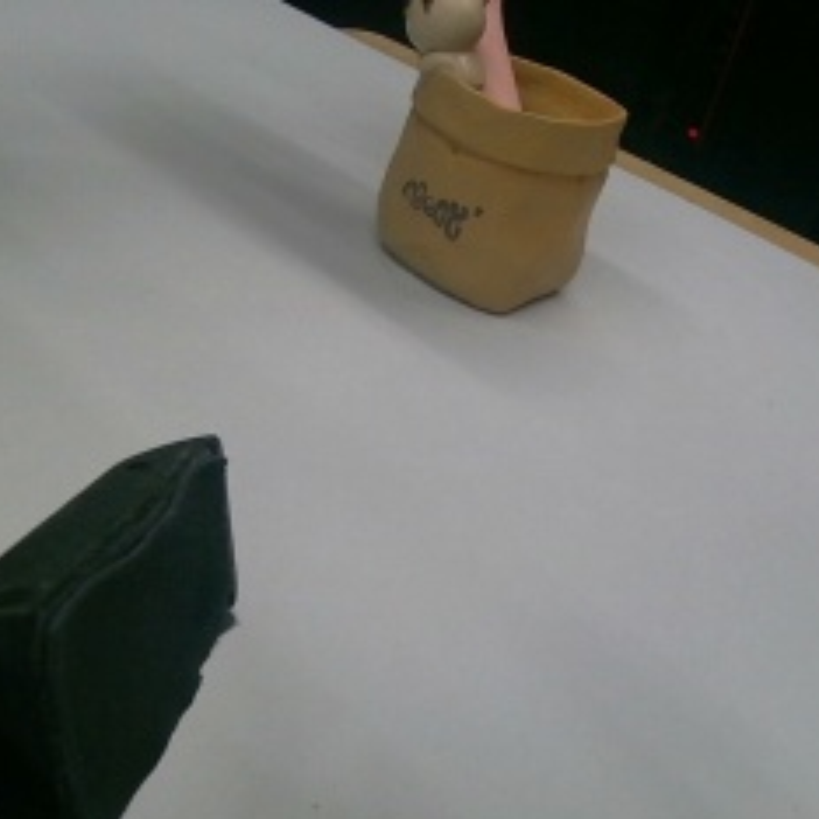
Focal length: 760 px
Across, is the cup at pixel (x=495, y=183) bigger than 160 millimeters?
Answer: no
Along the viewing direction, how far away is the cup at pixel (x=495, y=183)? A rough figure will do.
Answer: roughly 27 centimeters
